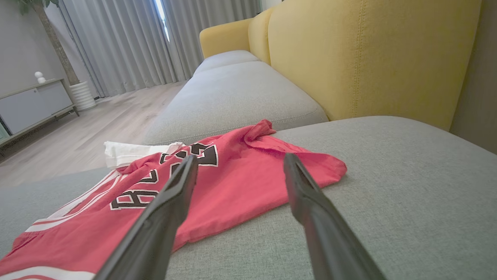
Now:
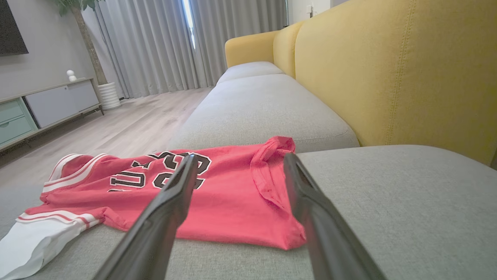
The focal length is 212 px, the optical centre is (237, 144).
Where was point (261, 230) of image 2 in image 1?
[228, 199]
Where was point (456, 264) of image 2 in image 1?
[401, 210]
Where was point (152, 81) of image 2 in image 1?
[127, 77]
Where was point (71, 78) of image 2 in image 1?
[40, 80]
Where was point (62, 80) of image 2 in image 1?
[31, 82]
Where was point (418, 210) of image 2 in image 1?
[371, 169]
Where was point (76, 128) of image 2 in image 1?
[51, 132]
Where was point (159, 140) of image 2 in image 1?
[139, 136]
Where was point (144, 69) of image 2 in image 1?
[118, 65]
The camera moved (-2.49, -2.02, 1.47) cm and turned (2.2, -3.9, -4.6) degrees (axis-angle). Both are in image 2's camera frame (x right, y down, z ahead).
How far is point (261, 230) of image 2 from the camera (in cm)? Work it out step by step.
Match in image 1: (228, 199)
Lens distortion: small
Corrected for the turn = (228, 199) rotated by (-2.2, 3.9, 4.6) degrees = (238, 207)
Disparity in x = 238 − 261 = -23 px
Pixels from centre = 238 − 237 = 1 px
Depth = (focal length × move right − pixels from centre × move ahead) / disparity = (212 × (-2.49) − 1 × 1.47) / (-23) = (-527.88 − 1.47) / (-23) = -529.35 / (-23) = 23.0 cm
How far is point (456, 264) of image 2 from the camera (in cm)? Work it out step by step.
Match in image 1: (401, 210)
Lens distortion: too large to triangulate
Depth by eye ≈ 17.6 cm
